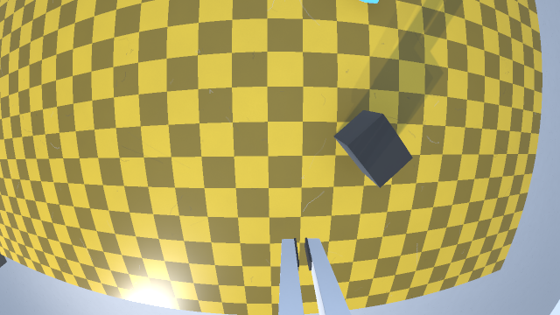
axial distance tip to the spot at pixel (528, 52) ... 4 cm
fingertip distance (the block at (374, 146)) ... 6 cm
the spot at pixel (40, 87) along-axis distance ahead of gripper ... 4 cm
